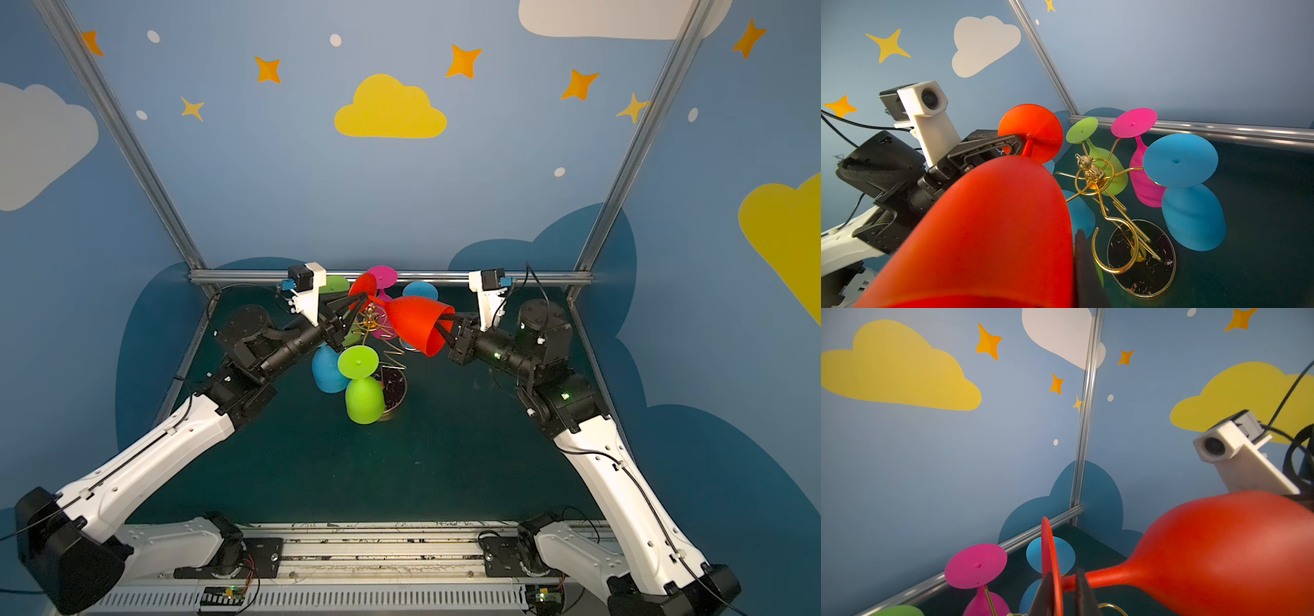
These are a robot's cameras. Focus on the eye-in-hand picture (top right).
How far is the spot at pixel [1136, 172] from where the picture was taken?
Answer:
That's 33.3 centimeters.
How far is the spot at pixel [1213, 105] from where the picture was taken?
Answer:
That's 48.0 centimeters.
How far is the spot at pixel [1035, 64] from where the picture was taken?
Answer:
That's 81.8 centimeters.
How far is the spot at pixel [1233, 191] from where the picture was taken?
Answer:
That's 42.0 centimeters.
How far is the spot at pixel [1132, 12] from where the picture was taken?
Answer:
That's 46.1 centimeters.
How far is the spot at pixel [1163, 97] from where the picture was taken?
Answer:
That's 56.5 centimeters.
